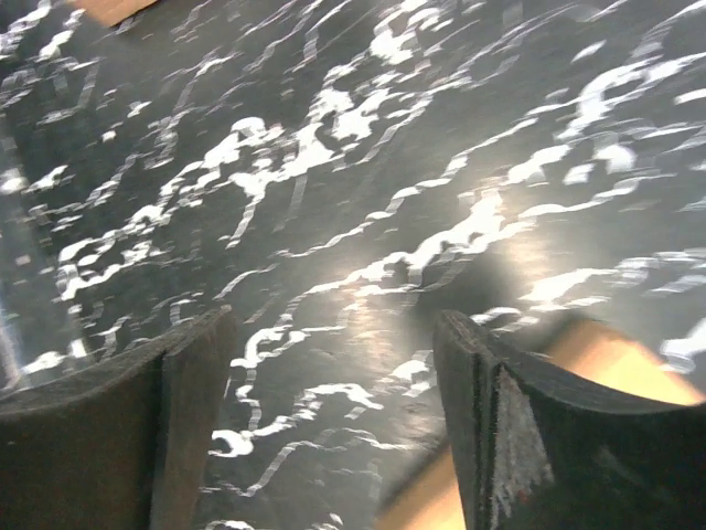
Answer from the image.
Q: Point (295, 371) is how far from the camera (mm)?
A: Approx. 297 mm
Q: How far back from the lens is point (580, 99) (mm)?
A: Approx. 245 mm
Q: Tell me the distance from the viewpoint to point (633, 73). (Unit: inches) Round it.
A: Approx. 9 in
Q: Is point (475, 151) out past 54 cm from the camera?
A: No
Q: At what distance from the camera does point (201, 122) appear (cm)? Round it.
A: Approx. 32 cm
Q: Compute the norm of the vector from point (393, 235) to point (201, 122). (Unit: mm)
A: Approx. 166 mm
